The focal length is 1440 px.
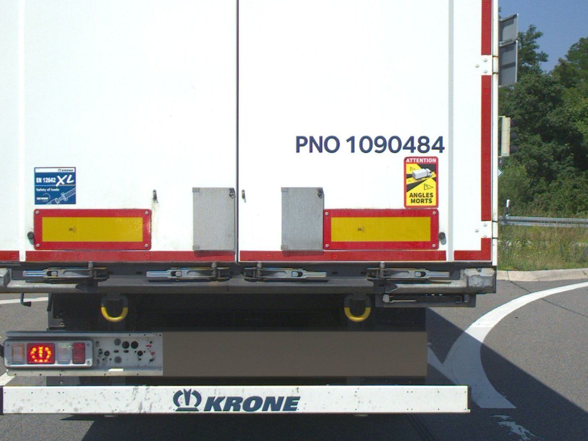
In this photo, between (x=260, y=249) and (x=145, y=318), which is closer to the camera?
(x=260, y=249)

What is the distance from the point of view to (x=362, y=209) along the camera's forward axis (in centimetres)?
731

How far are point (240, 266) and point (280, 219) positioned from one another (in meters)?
0.52

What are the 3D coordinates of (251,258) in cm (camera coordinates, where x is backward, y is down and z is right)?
(-697, 18, -20)

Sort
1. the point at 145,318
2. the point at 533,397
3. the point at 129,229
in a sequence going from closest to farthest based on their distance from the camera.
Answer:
the point at 129,229 < the point at 145,318 < the point at 533,397

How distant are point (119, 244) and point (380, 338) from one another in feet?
9.56

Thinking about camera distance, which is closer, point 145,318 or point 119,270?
point 119,270

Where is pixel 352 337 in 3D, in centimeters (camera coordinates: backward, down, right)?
(-892, 72, 36)

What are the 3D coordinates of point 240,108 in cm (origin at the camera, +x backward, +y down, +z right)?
(-737, -57, -28)

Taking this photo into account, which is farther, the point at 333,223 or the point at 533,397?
the point at 533,397

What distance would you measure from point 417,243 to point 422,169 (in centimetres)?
59

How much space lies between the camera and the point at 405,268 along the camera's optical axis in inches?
276

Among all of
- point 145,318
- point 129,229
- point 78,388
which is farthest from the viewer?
point 78,388

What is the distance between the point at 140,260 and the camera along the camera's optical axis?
22.9 feet

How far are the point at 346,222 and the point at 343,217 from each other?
0.04 meters

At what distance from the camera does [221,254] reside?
7252 millimetres

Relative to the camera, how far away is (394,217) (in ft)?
23.2

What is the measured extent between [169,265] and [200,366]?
60 centimetres

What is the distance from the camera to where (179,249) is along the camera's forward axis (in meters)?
7.37

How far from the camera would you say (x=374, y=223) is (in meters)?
7.00

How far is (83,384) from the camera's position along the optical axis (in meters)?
9.46

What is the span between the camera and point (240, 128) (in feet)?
23.9

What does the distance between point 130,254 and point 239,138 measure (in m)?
0.83
